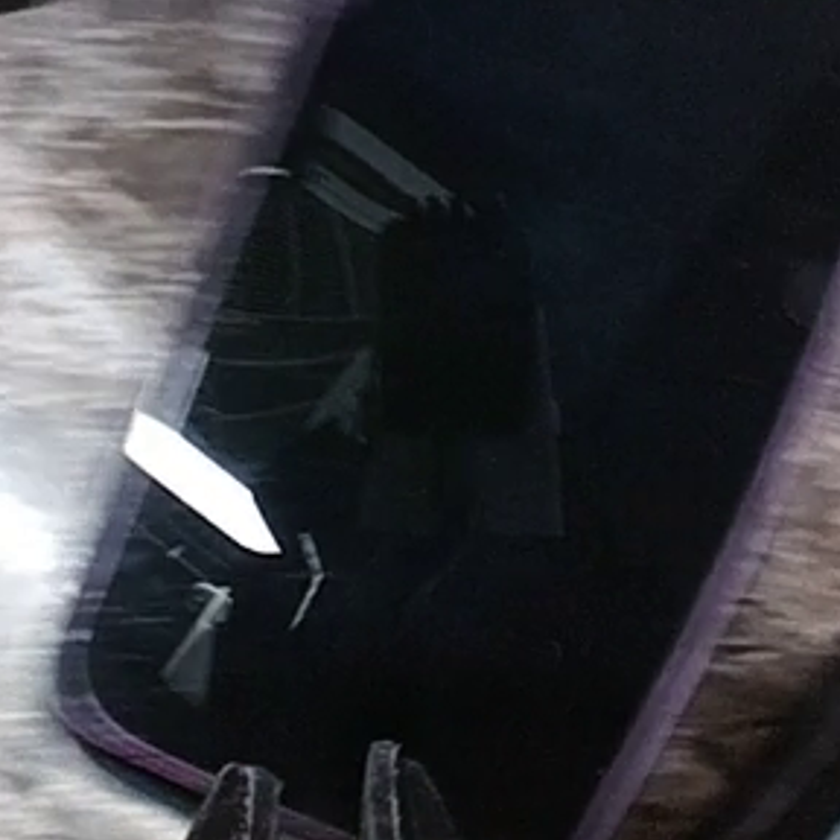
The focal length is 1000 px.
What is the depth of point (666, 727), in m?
0.12
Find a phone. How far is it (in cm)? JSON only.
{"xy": [444, 453], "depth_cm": 11.8}
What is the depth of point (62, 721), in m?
0.13
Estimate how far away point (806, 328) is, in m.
0.12
